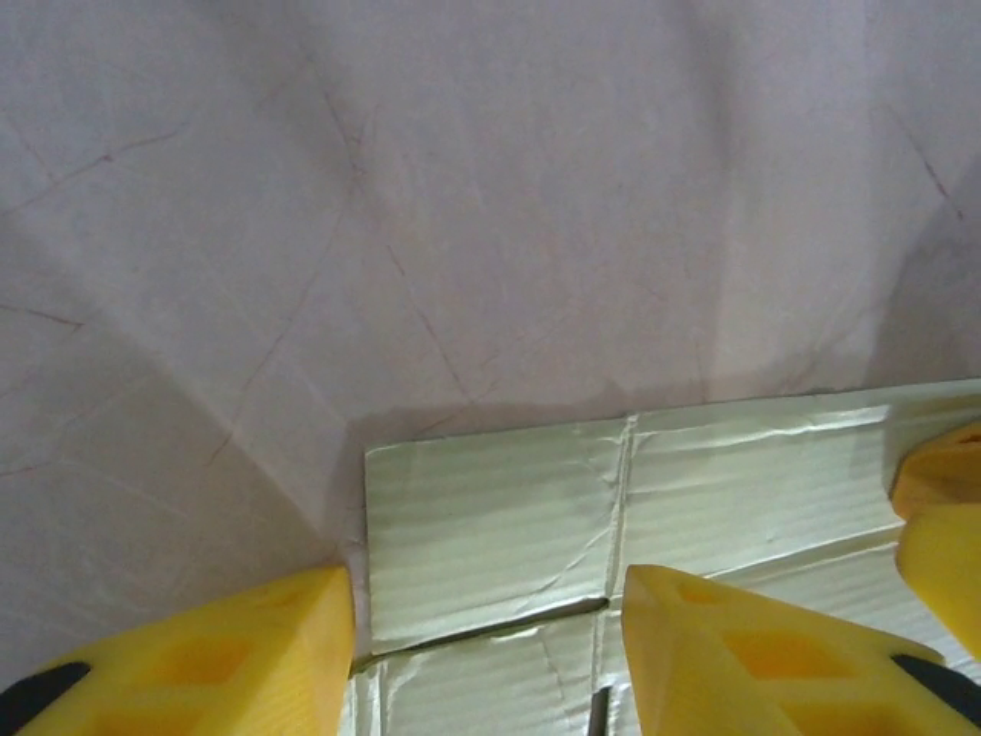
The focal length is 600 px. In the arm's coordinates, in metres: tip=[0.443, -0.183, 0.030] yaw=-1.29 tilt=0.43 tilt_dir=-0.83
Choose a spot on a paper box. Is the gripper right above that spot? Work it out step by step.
Paper box: pixel (491, 522)
Where the gripper would land: (466, 568)
Gap right in the picture ≈ 0.004 m
Gap up in the picture ≈ 0.007 m
Picture right, in the arm's axes = (cos(yaw), sin(yaw)) = (cos(-1.29), sin(-1.29)) = (0.277, -0.961)
Picture up, in the arm's axes = (-sin(yaw), cos(yaw)) = (0.961, 0.277)
Move = gap right × picture right + gap up × picture up = 0.004 × (0.277, -0.961) + 0.007 × (0.961, 0.277) = (0.008, -0.002) m
New position = tip + move = (0.443, -0.183) + (0.008, -0.002) = (0.451, -0.185) m
Length of the move = √(0.008² + (-0.002)²) = 0.008 m
Lined up (within 0.02 m)? 0.008 < 0.02, so yes
